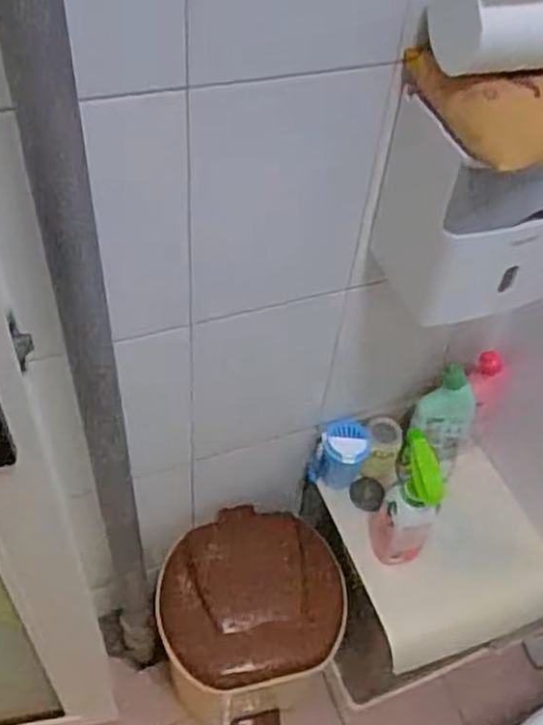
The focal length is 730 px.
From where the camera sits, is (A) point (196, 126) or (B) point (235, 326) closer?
(A) point (196, 126)

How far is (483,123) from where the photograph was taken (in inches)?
23.13

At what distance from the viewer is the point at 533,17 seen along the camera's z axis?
0.591m

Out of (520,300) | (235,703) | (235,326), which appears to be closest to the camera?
(520,300)

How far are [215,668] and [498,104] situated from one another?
820mm

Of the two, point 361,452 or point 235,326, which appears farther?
point 361,452

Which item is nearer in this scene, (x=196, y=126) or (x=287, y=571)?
(x=196, y=126)

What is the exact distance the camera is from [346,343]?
1.035 metres

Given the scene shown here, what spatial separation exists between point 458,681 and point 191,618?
1.859 feet

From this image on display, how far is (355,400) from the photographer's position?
44.05 inches

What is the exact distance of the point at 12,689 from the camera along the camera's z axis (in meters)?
1.273

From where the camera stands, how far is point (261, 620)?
1.057m

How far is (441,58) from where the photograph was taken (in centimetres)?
61.8

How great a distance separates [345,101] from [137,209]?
0.756 ft

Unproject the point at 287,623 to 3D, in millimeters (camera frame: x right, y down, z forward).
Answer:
(24, 365, 1051)

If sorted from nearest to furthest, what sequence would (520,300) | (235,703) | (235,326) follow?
(520,300) → (235,326) → (235,703)

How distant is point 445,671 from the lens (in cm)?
133.5

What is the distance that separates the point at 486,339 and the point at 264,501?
434mm

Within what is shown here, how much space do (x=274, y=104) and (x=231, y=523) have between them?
2.237ft

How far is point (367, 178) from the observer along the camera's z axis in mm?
786

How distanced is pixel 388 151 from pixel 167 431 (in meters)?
0.467

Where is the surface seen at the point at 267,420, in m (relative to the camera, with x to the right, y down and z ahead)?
(-0.005, 0.083, 1.068)

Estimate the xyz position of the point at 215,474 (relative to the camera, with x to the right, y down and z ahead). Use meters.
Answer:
(-0.082, 0.164, 1.092)
